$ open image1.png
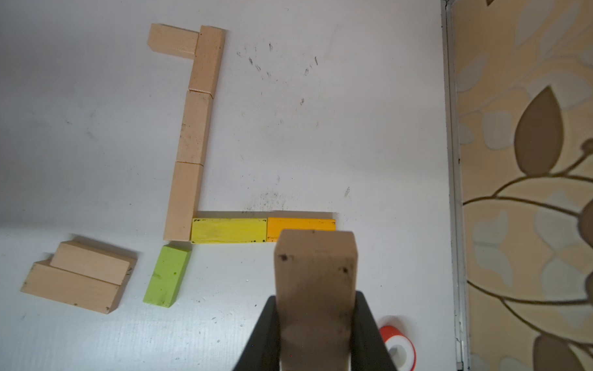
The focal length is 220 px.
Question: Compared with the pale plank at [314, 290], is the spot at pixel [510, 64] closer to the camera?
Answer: no

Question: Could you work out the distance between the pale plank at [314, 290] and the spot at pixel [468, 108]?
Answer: 392 mm

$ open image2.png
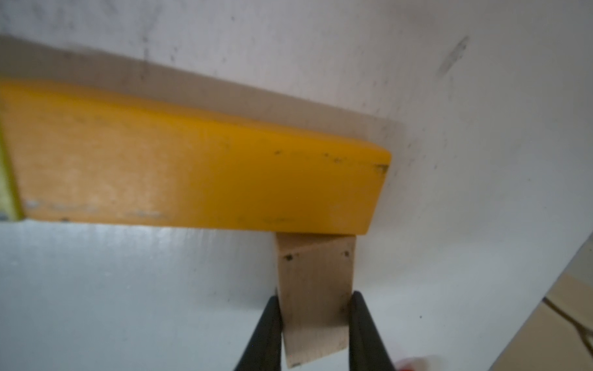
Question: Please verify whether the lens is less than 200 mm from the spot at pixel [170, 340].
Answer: yes

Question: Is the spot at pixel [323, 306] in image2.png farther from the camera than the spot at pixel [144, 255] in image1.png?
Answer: no

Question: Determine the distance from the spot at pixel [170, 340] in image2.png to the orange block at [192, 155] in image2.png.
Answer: 88 mm

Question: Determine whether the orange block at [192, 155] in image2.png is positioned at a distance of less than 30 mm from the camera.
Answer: no

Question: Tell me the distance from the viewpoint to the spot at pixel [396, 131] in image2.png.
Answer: 83 mm

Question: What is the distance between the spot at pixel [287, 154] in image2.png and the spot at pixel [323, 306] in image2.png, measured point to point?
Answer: 57 mm

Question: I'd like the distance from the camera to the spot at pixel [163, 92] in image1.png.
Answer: 317 mm

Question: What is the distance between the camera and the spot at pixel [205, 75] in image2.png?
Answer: 60 mm

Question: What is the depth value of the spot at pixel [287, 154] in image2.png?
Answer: 60 mm

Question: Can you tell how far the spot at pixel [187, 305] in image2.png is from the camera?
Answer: 95 mm

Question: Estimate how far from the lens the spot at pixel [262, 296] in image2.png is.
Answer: 105 mm

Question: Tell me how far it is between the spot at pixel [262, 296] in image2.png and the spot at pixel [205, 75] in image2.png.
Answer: 90 mm

